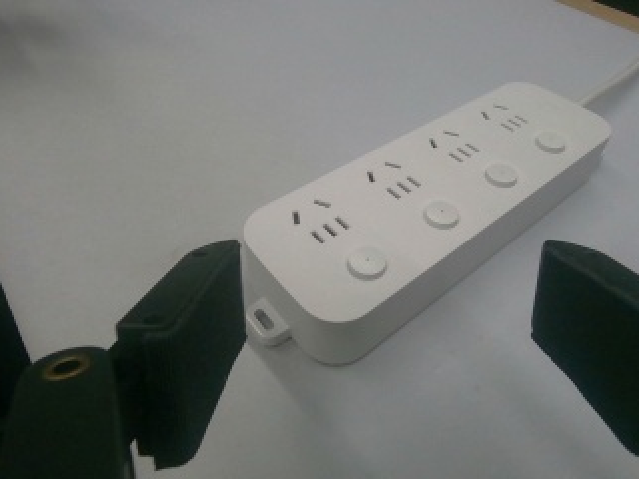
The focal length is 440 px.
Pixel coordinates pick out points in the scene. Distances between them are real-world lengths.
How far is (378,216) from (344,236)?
0.02 m

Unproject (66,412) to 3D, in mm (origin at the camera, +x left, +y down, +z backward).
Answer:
(32, 22, -57)

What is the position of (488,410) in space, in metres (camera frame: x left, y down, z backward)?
(-0.063, 0.063, -0.157)

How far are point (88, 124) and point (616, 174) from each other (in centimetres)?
31.9

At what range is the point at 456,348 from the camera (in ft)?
0.57

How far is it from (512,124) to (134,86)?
0.24m

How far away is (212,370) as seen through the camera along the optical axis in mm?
83

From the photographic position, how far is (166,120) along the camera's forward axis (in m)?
0.28

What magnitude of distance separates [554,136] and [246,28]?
0.871ft

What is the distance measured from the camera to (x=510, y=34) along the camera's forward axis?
36.8 centimetres

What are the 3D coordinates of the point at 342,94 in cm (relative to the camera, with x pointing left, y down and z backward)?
(-1.6, -10.0, -30.0)

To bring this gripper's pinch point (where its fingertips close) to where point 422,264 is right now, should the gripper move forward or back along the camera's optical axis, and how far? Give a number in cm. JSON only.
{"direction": "forward", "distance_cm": 5.1}

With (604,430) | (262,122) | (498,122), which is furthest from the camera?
(262,122)

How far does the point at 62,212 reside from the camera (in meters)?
0.22

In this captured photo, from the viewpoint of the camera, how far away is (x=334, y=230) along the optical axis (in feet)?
0.57

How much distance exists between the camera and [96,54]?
0.33 meters

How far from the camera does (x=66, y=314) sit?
0.604 feet

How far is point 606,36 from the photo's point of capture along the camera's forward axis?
369 millimetres

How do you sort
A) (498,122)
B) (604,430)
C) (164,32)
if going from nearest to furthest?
(604,430), (498,122), (164,32)

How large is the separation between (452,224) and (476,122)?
8.0cm

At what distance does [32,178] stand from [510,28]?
384 millimetres

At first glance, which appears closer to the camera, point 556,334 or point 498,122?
point 556,334

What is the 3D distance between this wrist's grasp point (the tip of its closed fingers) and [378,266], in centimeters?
4.9

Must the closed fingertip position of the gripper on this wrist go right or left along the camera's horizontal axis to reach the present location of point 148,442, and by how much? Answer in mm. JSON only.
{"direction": "left", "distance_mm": 42}

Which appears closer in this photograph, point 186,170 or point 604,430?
point 604,430

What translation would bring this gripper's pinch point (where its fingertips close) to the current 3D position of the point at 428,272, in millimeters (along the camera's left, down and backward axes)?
(-27, 6, -51)
